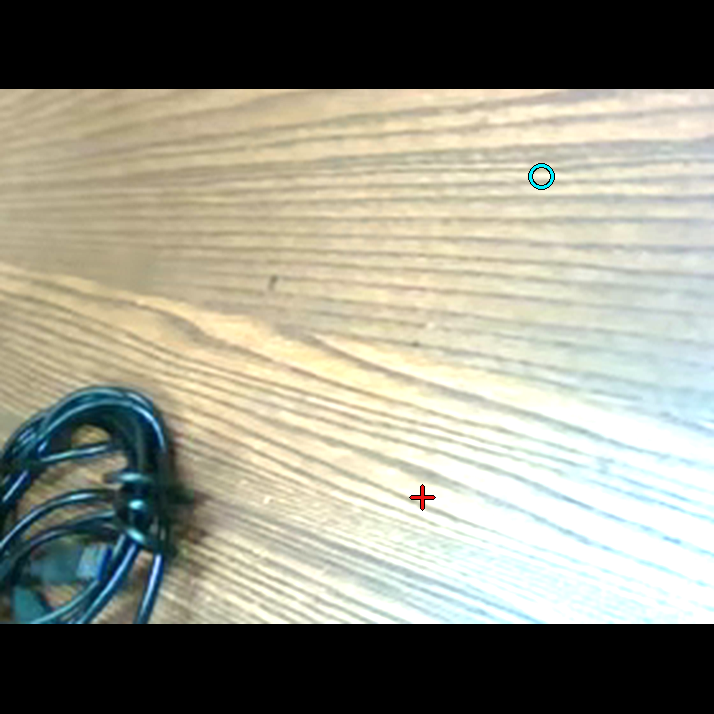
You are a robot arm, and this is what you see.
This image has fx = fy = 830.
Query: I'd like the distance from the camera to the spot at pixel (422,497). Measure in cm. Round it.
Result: Looking through the camera, the spot at pixel (422,497) is about 29 cm away.
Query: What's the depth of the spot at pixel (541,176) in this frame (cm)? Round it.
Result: As far as I can tell, the spot at pixel (541,176) is 32 cm from the camera.
